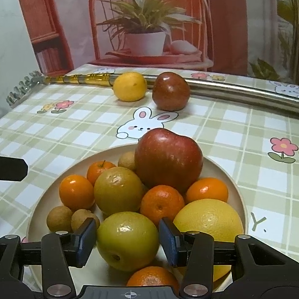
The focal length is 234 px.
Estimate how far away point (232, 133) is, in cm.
29.8
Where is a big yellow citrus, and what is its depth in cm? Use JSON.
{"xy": [208, 221], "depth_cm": 14.3}
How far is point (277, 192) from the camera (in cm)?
21.2
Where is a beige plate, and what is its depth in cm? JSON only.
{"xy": [231, 193], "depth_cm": 19.4}
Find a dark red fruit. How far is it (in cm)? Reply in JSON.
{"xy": [170, 91], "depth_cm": 33.4}
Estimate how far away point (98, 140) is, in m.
0.339
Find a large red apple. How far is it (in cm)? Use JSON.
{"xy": [168, 160], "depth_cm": 20.0}
